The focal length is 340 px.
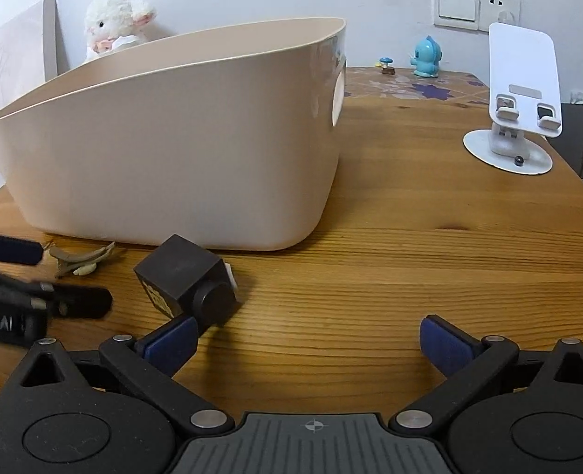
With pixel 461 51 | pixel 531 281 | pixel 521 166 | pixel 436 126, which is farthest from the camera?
pixel 461 51

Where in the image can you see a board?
[4,69]

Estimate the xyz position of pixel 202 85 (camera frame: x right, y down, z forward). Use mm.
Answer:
(-37, -62, 130)

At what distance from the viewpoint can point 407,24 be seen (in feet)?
1.63

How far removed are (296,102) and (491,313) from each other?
13.9 centimetres

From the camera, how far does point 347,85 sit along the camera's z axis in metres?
0.47

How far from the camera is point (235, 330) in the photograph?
0.17 m

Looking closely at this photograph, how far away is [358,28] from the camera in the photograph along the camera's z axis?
519mm

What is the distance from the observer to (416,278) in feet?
0.59

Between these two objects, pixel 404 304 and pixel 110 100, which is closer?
pixel 110 100

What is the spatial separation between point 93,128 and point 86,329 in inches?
4.44

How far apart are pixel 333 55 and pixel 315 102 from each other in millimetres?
36

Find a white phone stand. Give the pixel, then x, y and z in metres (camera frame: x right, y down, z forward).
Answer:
[517,106], at (0.178, -0.105, 0.221)

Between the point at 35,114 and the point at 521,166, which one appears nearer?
the point at 35,114

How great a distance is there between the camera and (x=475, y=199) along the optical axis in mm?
229

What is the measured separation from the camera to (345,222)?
225 millimetres

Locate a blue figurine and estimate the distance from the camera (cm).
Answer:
(428,57), 47.1 cm

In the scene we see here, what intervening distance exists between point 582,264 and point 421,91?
1.148 ft

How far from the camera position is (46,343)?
7.7cm

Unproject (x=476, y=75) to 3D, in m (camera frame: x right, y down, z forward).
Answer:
(0.336, -0.300, 0.528)

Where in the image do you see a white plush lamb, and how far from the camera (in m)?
[118, 24], 0.462 m
